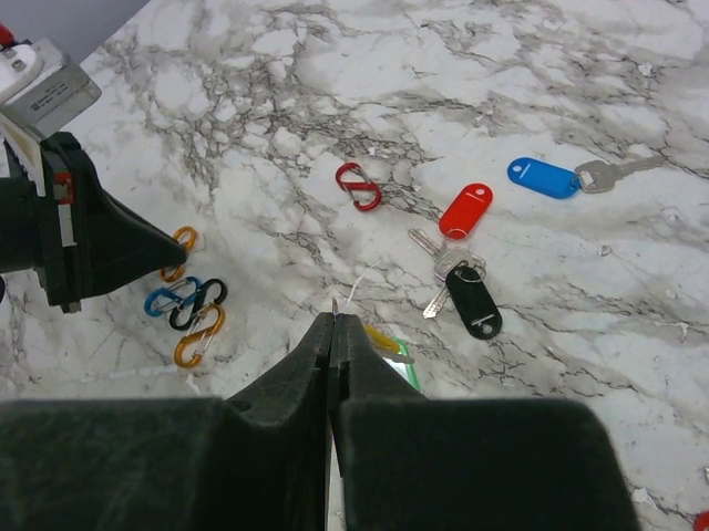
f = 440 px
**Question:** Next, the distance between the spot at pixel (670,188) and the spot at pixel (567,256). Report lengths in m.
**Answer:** Between the spot at pixel (670,188) and the spot at pixel (567,256), the distance is 0.077m.

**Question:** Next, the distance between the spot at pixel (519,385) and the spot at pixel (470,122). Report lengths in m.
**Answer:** Between the spot at pixel (519,385) and the spot at pixel (470,122), the distance is 0.200m.

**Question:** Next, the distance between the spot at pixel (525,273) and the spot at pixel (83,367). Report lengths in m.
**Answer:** Between the spot at pixel (525,273) and the spot at pixel (83,367), the distance is 0.341m.

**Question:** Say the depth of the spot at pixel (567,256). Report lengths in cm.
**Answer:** The distance from the camera to the spot at pixel (567,256) is 26.8cm.

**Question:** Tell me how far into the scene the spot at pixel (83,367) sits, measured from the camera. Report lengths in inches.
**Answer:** Seen from the camera, the spot at pixel (83,367) lies at a depth of 13.6in.

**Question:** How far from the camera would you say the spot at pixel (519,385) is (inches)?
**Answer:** In camera coordinates, the spot at pixel (519,385) has a depth of 9.6in.

